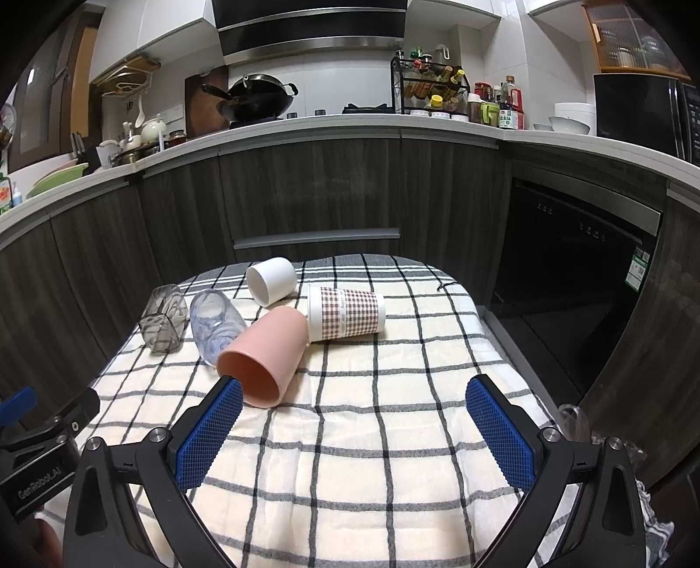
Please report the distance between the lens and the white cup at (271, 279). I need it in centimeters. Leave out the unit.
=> 38.4
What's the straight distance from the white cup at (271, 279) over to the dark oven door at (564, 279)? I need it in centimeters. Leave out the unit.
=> 71.7
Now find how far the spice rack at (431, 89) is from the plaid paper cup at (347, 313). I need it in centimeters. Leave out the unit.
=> 122.2
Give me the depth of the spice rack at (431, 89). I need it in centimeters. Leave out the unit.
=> 92.9
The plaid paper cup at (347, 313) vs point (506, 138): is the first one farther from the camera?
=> no
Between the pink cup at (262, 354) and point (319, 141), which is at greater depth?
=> point (319, 141)
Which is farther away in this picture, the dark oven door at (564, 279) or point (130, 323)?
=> point (130, 323)
